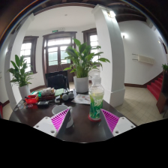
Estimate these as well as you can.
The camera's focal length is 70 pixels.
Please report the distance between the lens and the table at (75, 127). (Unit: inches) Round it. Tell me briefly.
Depth: 10 inches.
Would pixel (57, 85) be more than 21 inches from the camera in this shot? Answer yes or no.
Yes.
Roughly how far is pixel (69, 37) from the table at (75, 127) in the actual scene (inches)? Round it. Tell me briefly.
165 inches or so.
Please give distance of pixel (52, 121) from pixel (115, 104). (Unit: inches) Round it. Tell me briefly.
The distance is about 61 inches.
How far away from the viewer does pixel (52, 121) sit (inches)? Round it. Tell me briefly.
3 inches, roughly.
